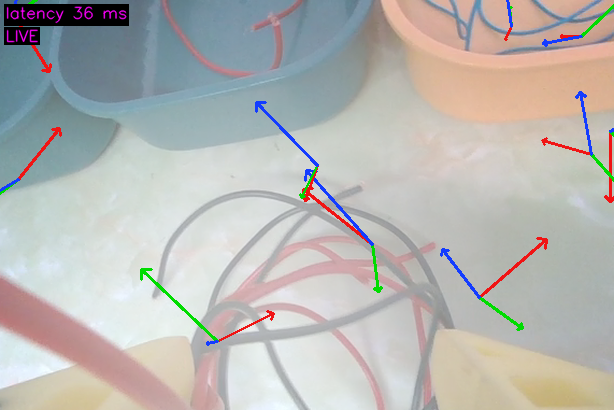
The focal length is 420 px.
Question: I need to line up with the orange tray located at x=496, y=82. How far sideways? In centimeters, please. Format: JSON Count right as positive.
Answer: {"right_cm": 7.3}

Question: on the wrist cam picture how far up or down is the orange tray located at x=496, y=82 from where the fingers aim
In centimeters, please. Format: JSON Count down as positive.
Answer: {"down_cm": -4.2}

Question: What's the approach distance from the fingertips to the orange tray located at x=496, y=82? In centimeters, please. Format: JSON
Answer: {"value_cm": 9.6}

